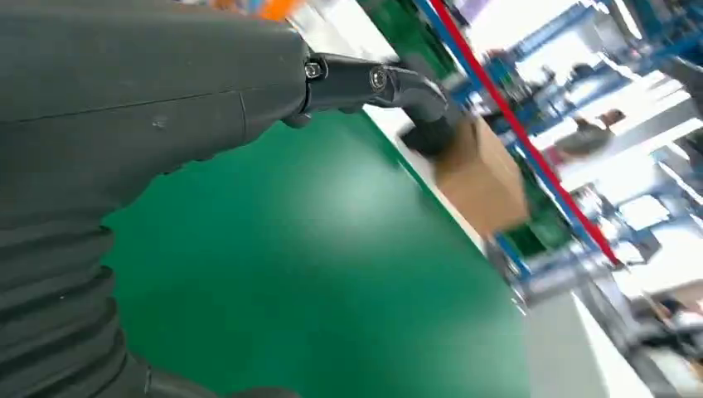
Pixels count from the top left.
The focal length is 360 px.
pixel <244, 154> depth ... 36.5cm.
